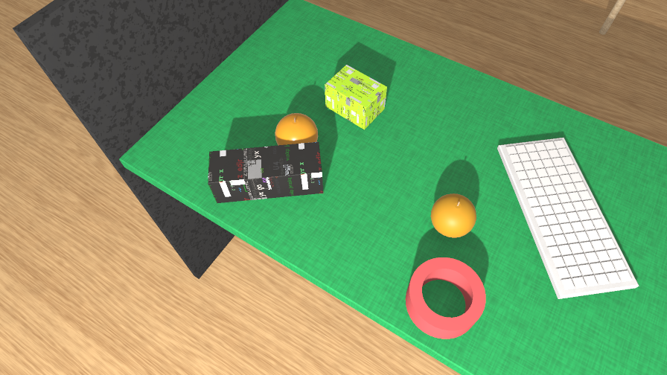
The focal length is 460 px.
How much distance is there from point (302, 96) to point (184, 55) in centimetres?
24.7

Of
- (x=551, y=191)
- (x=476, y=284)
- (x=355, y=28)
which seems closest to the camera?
(x=476, y=284)

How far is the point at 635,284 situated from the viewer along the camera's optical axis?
735 millimetres

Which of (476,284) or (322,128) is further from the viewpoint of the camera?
(322,128)

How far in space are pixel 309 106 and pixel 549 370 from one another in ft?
2.086

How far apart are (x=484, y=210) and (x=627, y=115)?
127.8cm

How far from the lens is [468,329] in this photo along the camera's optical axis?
71.1cm

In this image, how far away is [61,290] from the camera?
140.5cm

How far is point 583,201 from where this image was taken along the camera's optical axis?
2.665ft

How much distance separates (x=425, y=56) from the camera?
1032 mm

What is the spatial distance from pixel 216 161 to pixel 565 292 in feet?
2.001

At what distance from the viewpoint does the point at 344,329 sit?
4.373 ft

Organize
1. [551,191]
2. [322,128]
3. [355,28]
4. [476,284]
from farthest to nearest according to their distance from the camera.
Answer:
[355,28] > [322,128] > [551,191] > [476,284]

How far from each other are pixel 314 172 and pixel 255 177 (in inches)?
3.94

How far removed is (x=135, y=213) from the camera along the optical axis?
60.77 inches

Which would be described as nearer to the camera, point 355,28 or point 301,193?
point 301,193

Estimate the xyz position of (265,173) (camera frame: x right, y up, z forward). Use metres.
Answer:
(-0.116, 0.023, 0.788)

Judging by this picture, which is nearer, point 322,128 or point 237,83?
point 322,128

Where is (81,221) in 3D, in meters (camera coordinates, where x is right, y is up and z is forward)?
(-0.833, -0.112, 1.530)

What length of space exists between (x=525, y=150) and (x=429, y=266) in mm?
326

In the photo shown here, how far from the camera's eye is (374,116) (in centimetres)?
92.9

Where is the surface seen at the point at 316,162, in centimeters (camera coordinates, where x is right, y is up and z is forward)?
(-2.9, 4.3, 79.9)

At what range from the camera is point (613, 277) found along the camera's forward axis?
738 mm
